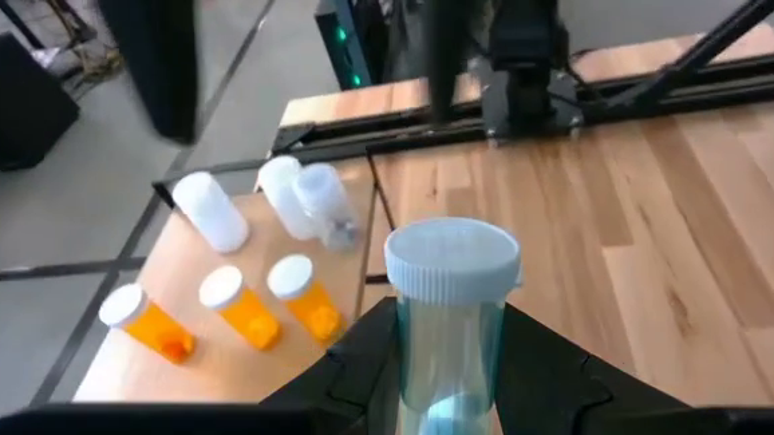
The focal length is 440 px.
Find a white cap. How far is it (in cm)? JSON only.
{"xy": [451, 254], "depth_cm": 8.6}
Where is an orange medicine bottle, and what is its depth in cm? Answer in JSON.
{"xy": [130, 313], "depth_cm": 25.0}
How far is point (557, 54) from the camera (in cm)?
51.0
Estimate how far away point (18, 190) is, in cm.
250.6
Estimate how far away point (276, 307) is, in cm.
30.5
